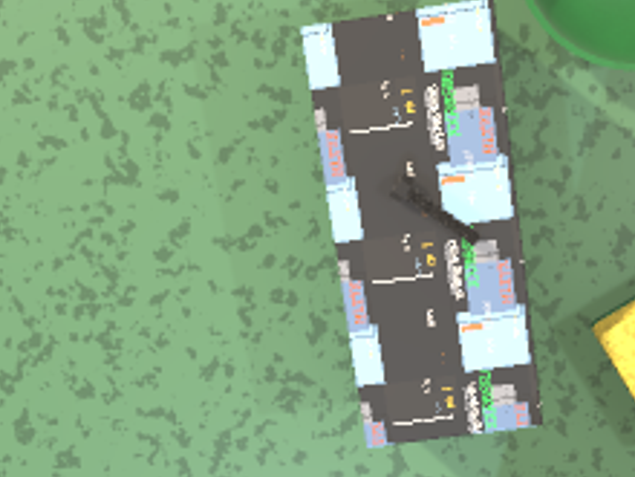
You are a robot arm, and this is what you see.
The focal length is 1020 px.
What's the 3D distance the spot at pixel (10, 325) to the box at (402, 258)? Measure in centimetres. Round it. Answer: ~21 centimetres.
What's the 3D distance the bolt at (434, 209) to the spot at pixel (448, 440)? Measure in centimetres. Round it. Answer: ~15 centimetres.
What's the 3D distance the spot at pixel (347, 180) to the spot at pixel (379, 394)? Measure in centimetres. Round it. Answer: ~9 centimetres.
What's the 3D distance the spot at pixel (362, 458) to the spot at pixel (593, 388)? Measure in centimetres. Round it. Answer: ~12 centimetres.
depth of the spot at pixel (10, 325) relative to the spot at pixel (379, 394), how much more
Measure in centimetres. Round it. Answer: ~9 centimetres.
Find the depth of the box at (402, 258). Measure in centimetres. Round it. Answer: ~41 centimetres.
